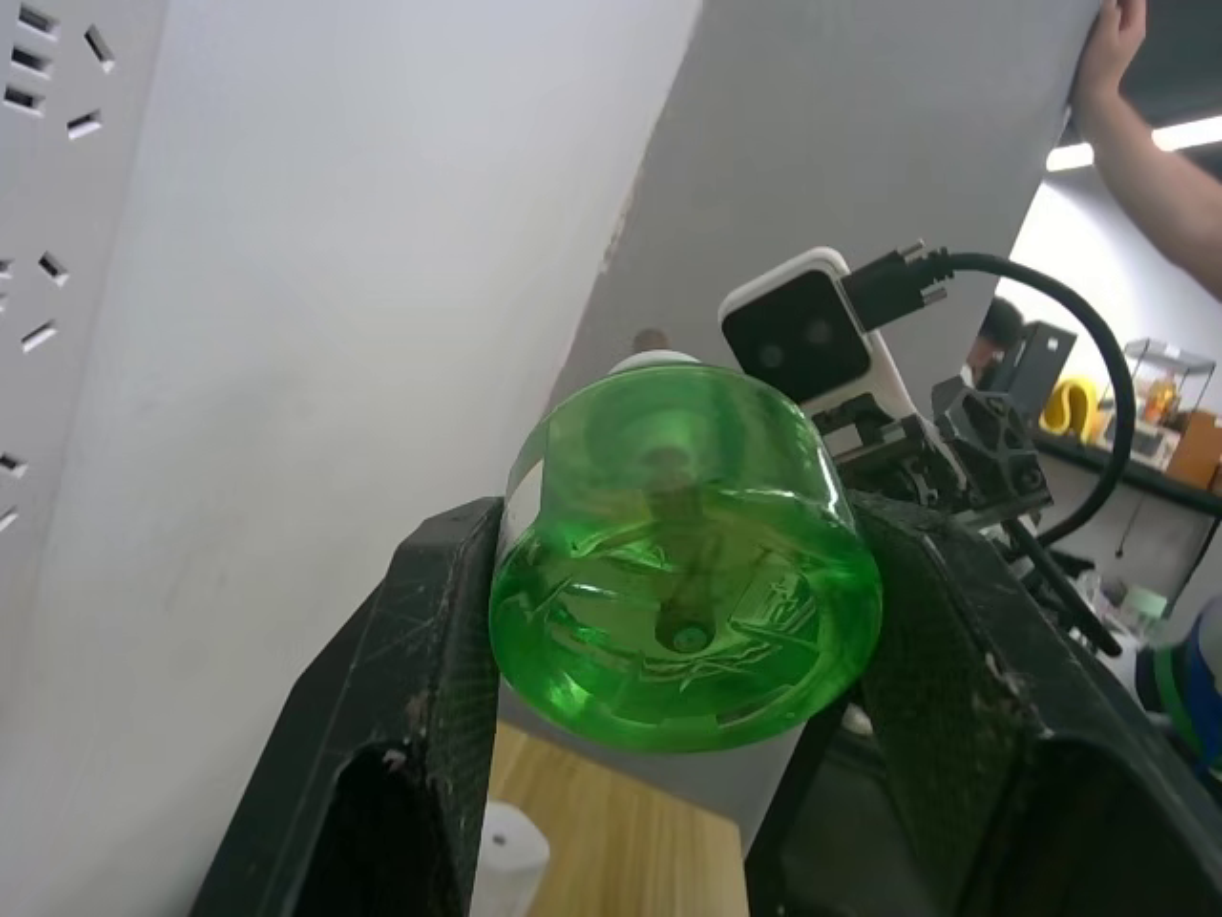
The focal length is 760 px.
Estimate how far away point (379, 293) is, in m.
0.340
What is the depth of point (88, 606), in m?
0.243
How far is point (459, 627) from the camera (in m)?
0.071
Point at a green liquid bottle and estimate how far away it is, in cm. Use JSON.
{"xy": [690, 597], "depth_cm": 8.3}
